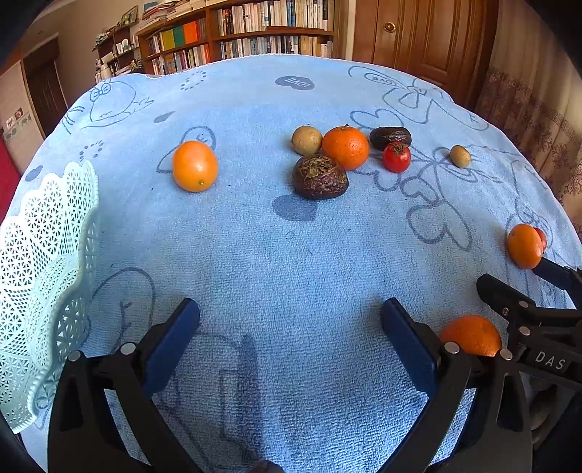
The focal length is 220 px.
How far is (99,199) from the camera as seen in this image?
0.158m

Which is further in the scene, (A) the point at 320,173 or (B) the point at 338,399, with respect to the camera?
(A) the point at 320,173

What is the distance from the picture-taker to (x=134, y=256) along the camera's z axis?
4.93 inches

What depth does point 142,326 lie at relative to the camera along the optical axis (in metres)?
0.099

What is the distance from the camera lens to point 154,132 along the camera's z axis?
8.67 inches

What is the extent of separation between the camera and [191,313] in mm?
98

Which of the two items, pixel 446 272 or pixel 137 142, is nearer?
pixel 446 272

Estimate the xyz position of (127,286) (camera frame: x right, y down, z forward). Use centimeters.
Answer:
(-10.2, 3.0, 11.3)

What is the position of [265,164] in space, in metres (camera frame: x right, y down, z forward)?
(-0.019, -0.061, 0.178)

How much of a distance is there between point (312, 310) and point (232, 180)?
4.48 inches

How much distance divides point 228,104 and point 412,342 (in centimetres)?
31.2

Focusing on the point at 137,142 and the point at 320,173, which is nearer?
the point at 320,173

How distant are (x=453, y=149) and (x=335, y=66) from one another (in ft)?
1.070

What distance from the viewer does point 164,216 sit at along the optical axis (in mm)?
146

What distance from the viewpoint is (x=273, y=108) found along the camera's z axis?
0.240 meters

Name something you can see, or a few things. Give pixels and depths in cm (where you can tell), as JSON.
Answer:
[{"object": "brown panelled door", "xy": [418, 36]}, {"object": "small tan ball-shaped fruit", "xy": [460, 156], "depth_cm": 18.0}]

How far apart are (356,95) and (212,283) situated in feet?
1.056

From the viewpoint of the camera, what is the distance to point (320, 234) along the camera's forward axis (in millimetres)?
137
